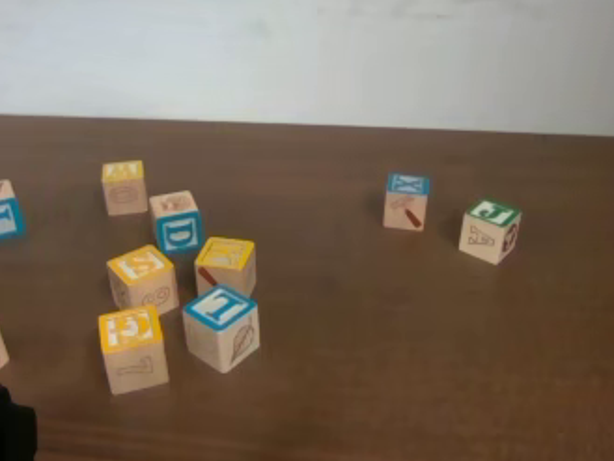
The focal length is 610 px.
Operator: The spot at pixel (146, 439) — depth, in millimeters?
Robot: That's 297 mm.
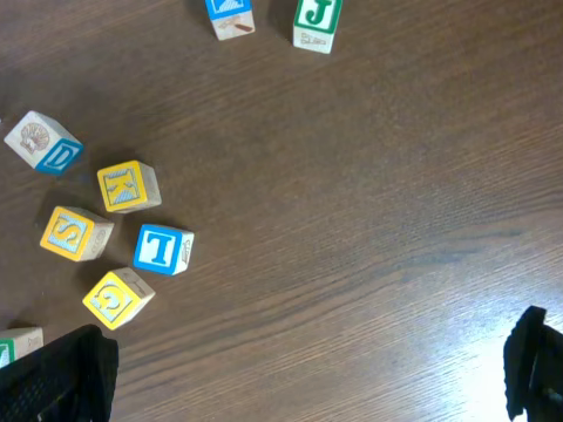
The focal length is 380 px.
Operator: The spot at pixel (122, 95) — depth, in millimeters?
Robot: That's 304 mm.
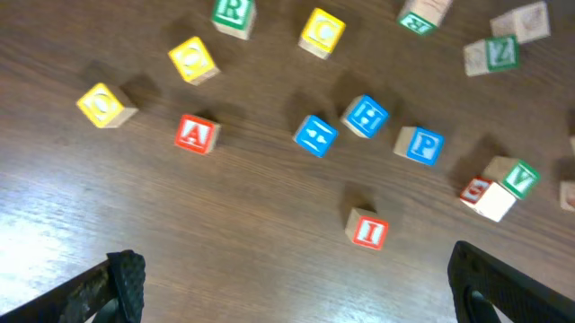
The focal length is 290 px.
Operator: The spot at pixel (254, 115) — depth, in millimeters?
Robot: That's 301 mm.
